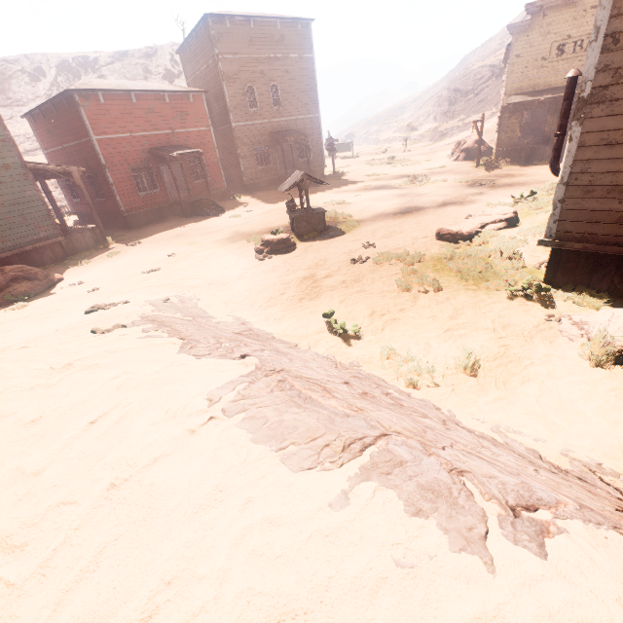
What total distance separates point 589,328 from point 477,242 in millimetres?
4812

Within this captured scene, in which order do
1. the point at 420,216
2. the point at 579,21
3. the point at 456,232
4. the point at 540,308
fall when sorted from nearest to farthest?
1. the point at 540,308
2. the point at 456,232
3. the point at 420,216
4. the point at 579,21

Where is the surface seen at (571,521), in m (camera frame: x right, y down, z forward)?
(0.96, 0.77, 1.15)

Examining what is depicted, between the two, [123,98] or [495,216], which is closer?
[495,216]

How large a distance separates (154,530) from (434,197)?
17766 millimetres

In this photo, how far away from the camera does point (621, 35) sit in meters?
4.66

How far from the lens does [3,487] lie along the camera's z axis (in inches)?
49.8

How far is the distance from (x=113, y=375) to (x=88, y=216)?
1017 inches

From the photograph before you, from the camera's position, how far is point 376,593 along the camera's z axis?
845 millimetres

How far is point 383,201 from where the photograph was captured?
54.2 ft

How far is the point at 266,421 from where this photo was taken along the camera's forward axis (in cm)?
151

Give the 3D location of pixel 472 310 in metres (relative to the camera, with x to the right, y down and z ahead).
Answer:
(3.27, -0.03, 6.32)

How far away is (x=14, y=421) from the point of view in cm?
158

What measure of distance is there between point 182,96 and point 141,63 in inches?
1902

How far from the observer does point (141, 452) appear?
130 cm

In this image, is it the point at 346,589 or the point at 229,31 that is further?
the point at 229,31

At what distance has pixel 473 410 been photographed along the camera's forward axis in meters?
4.16

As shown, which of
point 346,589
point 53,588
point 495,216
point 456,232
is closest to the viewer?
point 346,589

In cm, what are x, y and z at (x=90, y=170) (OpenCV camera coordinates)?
(-1311, -833, 1844)

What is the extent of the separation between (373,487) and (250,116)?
27.5 meters

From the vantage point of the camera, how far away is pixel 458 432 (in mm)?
2766

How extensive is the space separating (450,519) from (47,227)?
18.6 m

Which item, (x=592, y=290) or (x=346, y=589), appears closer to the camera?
(x=346, y=589)
